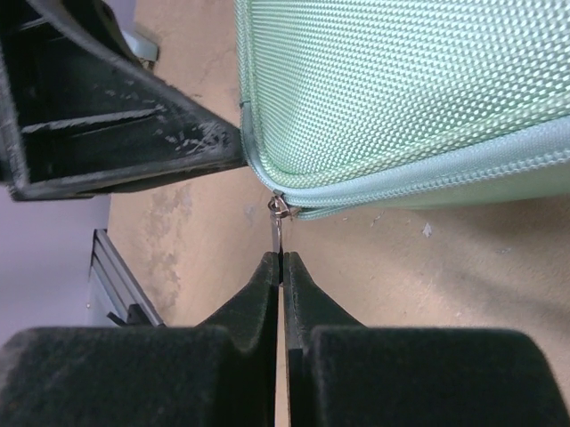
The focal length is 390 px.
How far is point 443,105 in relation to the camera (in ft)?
0.30

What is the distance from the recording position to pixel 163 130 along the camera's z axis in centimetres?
14.6

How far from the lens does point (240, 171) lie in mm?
318

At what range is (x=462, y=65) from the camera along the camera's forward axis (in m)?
0.09

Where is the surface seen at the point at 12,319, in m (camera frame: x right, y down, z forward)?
(-0.423, 0.165, 0.591)

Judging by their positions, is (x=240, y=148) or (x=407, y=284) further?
(x=407, y=284)

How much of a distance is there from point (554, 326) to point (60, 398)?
17.6 cm

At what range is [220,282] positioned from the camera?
34.2cm

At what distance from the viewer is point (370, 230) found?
21.9 cm

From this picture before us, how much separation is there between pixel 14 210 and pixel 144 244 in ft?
0.72

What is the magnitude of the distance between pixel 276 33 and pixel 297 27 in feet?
0.04

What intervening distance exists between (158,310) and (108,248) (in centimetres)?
18.8

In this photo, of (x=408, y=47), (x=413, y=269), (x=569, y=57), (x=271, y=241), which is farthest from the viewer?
(x=271, y=241)

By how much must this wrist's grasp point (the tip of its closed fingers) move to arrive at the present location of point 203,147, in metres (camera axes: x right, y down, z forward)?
(-0.029, -0.042, -0.004)

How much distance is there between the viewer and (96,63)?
0.482ft

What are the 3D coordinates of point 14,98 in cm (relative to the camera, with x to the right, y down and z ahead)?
(-9.8, -4.2, 13.9)

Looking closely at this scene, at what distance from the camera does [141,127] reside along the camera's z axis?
14.7cm

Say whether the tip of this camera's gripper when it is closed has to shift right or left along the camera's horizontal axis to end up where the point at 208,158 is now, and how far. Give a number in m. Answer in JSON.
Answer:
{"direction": "left", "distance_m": 0.027}

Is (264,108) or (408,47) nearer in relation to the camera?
(408,47)

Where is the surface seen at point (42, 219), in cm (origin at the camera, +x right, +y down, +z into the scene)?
(-35.7, 0.8, 56.4)

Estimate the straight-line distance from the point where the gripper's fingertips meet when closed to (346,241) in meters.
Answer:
0.09

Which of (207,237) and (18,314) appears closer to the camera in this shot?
(207,237)

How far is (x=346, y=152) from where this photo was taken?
0.377 ft

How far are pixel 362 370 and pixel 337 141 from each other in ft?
0.31

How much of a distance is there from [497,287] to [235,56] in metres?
0.26

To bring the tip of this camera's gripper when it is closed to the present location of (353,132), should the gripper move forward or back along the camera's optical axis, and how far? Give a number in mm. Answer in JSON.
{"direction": "back", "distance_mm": 36}

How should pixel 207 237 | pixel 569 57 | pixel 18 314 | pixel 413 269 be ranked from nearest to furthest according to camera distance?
pixel 569 57
pixel 413 269
pixel 207 237
pixel 18 314
